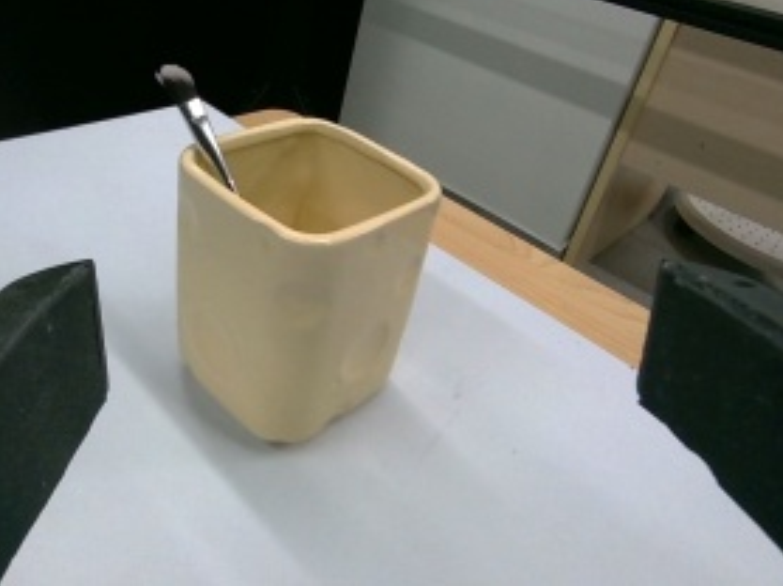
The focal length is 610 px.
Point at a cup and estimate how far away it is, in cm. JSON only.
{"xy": [302, 249], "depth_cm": 19.3}
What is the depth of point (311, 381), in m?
0.23
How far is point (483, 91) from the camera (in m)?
1.47
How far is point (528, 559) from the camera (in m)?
0.23
